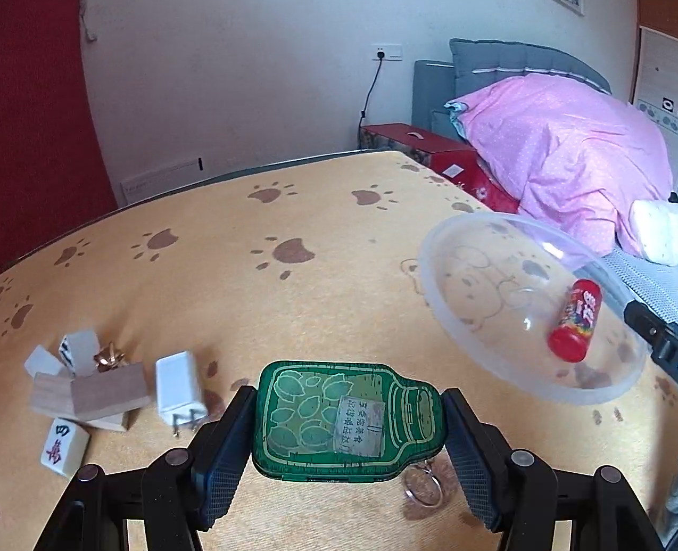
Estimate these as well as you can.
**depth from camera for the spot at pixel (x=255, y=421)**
0.098 m.

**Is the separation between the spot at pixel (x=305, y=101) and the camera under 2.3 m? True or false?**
True.

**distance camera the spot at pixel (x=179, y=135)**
1.259 m.

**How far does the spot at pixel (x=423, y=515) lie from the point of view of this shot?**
0.139 m.

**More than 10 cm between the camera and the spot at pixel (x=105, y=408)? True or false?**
True.

